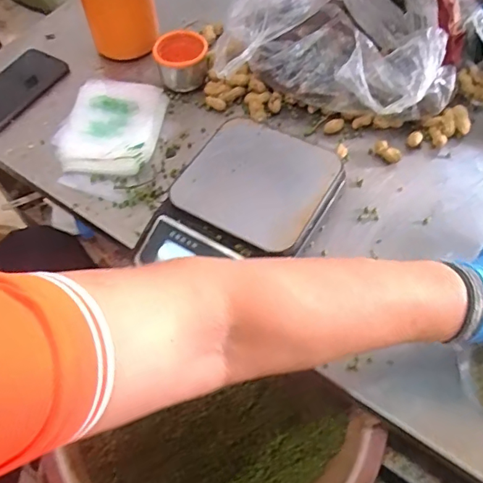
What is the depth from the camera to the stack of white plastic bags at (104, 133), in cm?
62.5
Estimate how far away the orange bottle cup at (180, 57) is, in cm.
65.5
